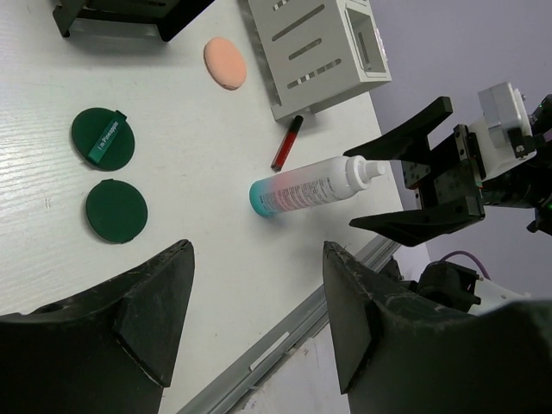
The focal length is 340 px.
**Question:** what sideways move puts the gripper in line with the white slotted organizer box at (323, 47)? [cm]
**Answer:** right: 6.5 centimetres

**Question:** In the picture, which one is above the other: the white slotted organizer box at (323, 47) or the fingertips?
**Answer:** the white slotted organizer box at (323, 47)

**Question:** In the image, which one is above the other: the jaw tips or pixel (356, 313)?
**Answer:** the jaw tips

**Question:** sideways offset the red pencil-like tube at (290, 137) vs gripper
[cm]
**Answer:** right: 3.2 centimetres

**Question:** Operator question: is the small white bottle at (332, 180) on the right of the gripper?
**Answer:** yep

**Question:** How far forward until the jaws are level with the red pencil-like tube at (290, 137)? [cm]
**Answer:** ~29.1 centimetres

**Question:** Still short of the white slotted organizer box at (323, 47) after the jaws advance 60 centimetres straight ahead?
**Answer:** nope

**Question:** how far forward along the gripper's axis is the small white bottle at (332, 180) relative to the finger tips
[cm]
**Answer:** ~14.8 centimetres

